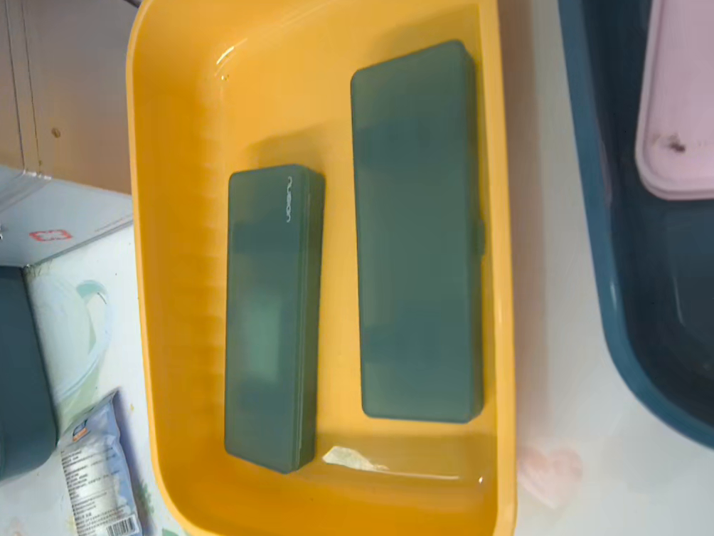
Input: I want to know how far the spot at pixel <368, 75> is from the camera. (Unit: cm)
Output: 30.0cm
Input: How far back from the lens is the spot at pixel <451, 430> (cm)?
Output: 29.3cm
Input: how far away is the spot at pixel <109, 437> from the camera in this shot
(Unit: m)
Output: 0.431m
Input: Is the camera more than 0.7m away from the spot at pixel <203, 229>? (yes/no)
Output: no
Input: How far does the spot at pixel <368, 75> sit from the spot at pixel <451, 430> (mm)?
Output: 206mm
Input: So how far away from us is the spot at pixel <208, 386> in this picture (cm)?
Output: 36.1cm
